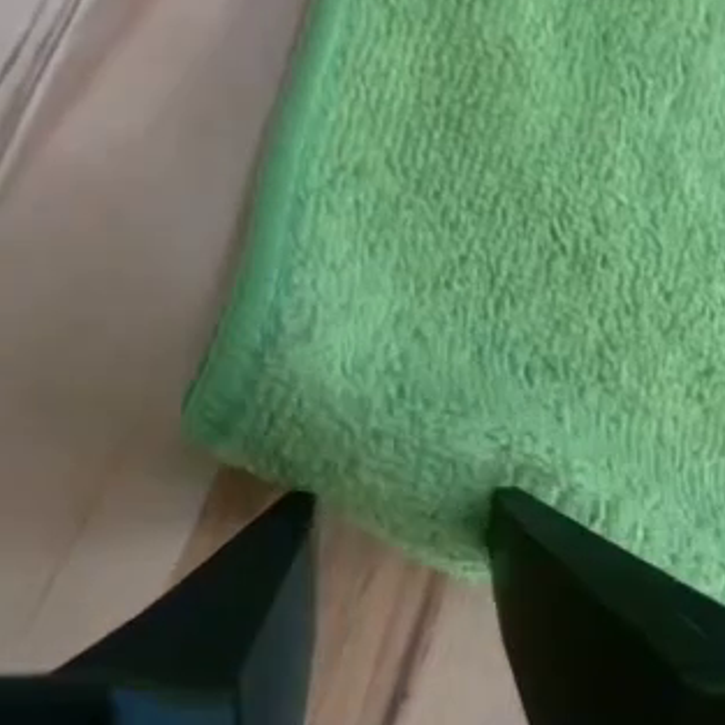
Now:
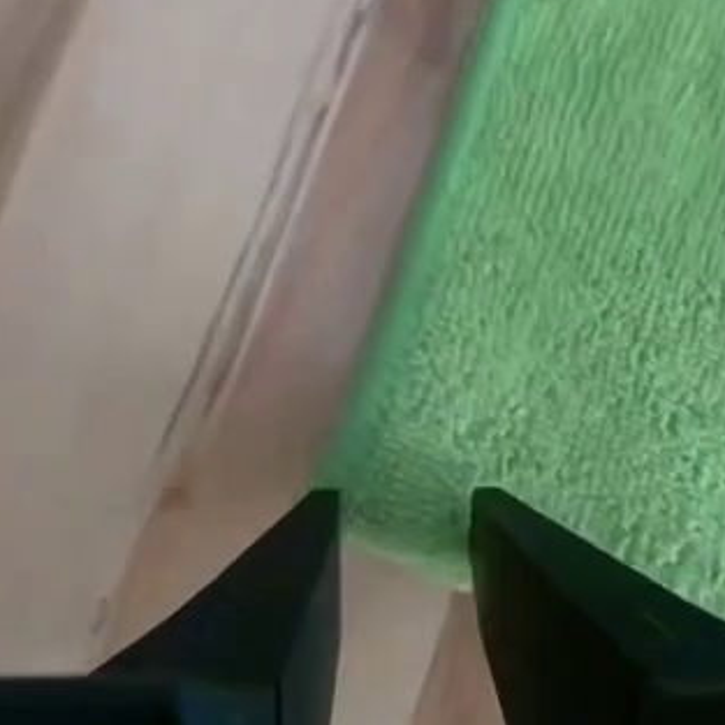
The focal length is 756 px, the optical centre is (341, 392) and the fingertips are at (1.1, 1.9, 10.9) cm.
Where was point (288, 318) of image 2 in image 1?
[62, 127]
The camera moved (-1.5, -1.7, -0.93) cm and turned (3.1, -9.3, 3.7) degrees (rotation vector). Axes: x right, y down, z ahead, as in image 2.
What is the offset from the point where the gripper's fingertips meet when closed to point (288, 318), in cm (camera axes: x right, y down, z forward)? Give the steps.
Match in image 1: (62, 127)
Lens distortion: small
With the camera's turn undone = (62, 127) rotated by (-3.1, 9.3, -3.7) degrees = (184, 197)
Disparity in y = 197 - 318 = -121 px
Pixels from centre = 197 - 392 = -195 px
Depth = (focal length × move down - pixels from centre × move ahead) / disparity = (756 × (-1.7) - (-195) × (-0.93)) / (-121) = (-1285.2 - 181.35) / (-121) = -1466.55 / (-121) = 12.1 cm
Right of the camera = (x - centre x) × depth / focal length = (288 - 341) × 12.1 / 756 = -0.8 cm
Down from the camera = (y - centre y) × depth / focal length = (318 - 392) × 12.1 / 756 = -1.2 cm
Offset = (right, down, depth) - fingertips = (-0.8, -1.2, 12.1) - (1.1, 1.9, 10.9) = (-1.9, -3.1, 1.2) cm
Would the fingertips close on that exact spot? no
